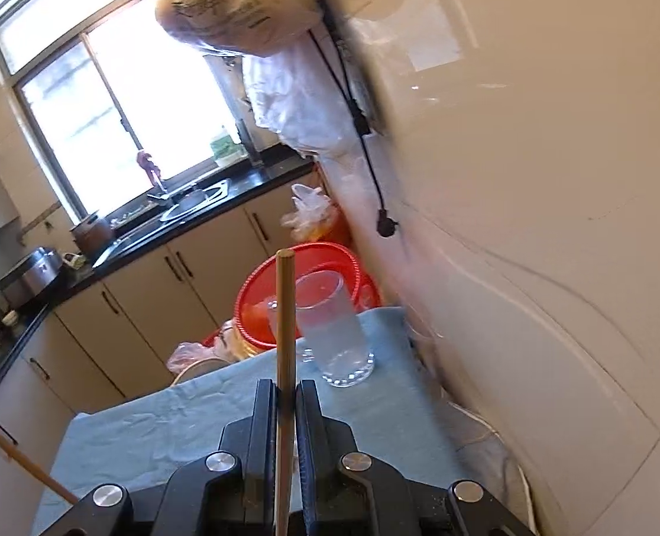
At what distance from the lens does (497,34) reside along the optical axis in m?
0.187

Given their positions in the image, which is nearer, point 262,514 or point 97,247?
point 262,514

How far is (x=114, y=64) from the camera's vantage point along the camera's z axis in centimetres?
153.2

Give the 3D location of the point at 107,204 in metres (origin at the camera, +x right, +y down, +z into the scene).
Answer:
(-1.319, -0.411, 1.873)

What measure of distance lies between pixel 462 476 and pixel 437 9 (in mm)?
443

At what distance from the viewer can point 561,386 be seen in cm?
28.8

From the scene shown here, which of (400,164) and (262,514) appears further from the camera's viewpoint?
(400,164)

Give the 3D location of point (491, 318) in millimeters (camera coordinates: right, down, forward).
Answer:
(203, 59, 419)

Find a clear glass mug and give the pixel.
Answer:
[337,336]

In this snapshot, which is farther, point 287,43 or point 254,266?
point 254,266

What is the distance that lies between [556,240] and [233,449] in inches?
10.35

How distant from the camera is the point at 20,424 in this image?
90.1 cm

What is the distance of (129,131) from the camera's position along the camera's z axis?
169.4cm

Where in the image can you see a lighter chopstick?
[285,325]

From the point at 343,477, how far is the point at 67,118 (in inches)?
92.71

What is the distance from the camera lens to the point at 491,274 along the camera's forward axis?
37.6 centimetres

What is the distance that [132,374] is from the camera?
1644 millimetres

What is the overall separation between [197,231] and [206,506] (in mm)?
1475

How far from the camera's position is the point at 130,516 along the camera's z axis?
0.055 meters
